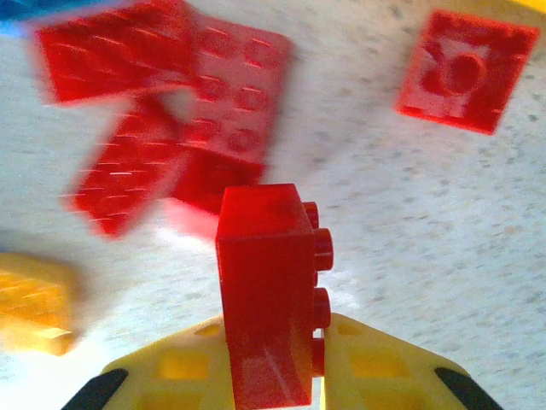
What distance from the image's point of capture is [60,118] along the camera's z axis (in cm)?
16.6

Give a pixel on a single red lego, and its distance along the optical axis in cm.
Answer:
(465,72), 10.3 cm

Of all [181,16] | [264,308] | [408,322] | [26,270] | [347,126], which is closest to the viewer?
[264,308]

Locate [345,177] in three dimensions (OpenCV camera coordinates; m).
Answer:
(0.031, -0.014, 0.145)

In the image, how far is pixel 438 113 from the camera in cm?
10.9

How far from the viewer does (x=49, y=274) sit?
18.3 centimetres

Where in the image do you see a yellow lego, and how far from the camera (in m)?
(34, 312), 0.186 m

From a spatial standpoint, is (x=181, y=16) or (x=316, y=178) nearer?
(x=181, y=16)

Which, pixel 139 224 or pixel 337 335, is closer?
pixel 337 335

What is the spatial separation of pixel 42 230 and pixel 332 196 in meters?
0.168

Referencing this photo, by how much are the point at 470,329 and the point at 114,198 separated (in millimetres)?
175

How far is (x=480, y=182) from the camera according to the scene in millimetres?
134

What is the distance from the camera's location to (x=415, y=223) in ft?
0.476

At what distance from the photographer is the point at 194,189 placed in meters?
0.136

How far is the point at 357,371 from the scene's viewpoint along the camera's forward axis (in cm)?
7.0

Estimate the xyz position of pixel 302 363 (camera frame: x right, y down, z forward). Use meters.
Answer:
(0.007, 0.036, 0.078)

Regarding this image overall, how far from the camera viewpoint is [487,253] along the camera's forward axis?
143mm

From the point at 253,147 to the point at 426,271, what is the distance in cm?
9.6
